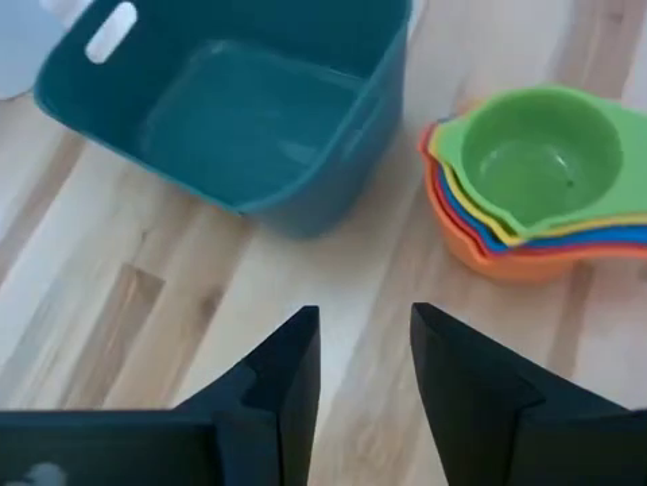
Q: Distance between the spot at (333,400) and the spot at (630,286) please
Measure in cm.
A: About 16.2 cm.
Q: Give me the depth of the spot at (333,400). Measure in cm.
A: About 23.1 cm.
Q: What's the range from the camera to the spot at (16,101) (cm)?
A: About 39.8 cm.
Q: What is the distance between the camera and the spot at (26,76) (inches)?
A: About 15.3 in.
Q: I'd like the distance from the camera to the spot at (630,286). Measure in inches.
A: About 8.5 in.
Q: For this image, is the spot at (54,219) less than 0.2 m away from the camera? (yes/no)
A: No.
